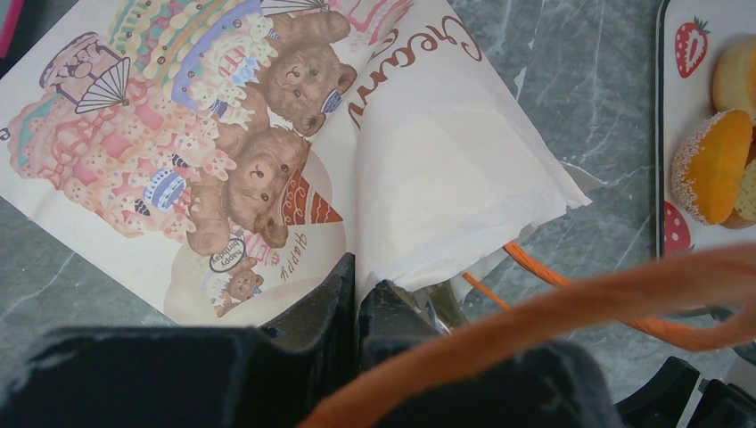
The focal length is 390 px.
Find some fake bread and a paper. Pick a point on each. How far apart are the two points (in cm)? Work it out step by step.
Fake bread: pixel (710, 158), depth ~ 37.3 cm
Paper: pixel (245, 137), depth ~ 29.3 cm
Gap across the image ~ 42.7 cm
Depth gap = 37.3 - 29.3 = 8.0 cm
Straight-line distance = sqrt(gap across the image**2 + depth gap**2) = sqrt(42.7**2 + 8.0**2) = 43.4 cm
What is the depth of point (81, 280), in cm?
28.9
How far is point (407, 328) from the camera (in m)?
0.080
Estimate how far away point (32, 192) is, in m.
0.276
